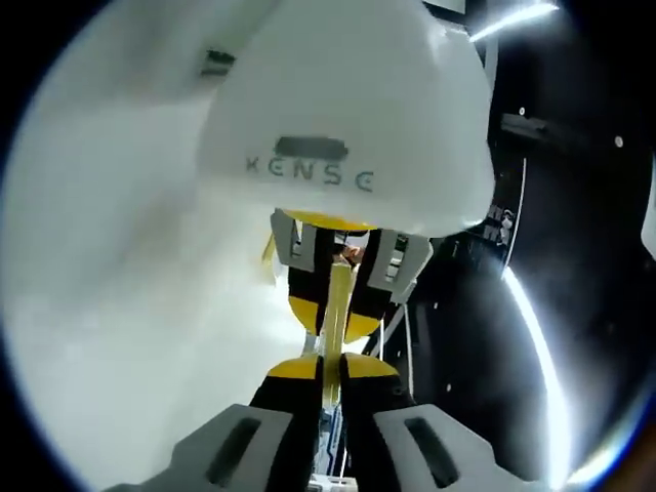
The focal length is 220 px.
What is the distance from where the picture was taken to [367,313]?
123mm

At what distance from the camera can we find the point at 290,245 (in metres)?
0.114

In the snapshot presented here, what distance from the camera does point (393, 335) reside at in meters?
4.636

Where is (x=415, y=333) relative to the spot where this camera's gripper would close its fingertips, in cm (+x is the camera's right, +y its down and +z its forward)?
(156.4, 144.7, 354.1)

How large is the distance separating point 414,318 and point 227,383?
167.51 inches

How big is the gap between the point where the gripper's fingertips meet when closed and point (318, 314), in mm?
27

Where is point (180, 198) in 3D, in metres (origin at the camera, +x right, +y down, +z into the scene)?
(-0.090, -0.033, 0.103)

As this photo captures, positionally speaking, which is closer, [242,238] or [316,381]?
[316,381]

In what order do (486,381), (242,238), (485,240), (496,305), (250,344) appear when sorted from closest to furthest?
(242,238) → (250,344) → (485,240) → (486,381) → (496,305)

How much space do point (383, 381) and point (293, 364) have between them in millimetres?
42

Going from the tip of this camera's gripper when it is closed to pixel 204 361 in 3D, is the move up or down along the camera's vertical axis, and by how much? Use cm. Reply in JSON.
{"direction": "down", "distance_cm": 4.0}

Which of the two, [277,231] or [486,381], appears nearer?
[277,231]

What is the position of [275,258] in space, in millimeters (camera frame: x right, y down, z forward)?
(-76, 7, 283)

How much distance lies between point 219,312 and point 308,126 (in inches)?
7.56

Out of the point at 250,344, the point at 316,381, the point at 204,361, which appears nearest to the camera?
the point at 316,381

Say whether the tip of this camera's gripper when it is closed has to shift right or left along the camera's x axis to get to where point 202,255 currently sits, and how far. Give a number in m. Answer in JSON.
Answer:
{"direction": "left", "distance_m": 0.106}

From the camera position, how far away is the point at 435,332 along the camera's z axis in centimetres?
306.1

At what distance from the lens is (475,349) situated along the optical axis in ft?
6.698

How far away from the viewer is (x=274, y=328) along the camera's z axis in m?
0.389

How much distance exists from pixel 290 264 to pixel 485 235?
894 millimetres

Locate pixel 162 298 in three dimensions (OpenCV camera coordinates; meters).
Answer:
(-0.102, 0.027, 0.099)

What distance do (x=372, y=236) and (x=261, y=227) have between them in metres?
0.175

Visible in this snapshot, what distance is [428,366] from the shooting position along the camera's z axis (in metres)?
2.847

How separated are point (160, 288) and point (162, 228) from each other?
0.117ft

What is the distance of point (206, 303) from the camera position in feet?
0.499

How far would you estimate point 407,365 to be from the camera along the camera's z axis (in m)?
3.521

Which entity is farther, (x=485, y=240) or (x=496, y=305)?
(x=496, y=305)
